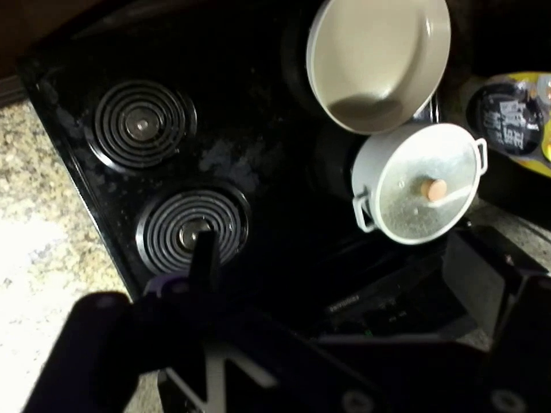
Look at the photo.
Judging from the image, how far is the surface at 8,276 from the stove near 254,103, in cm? approximately 51.7 cm
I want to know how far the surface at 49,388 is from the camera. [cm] approximately 7.8 cm
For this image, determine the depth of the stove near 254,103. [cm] approximately 70.7 cm
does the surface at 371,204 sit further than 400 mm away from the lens yes
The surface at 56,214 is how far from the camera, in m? approximately 0.695 m
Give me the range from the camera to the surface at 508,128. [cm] approximately 89.9 cm
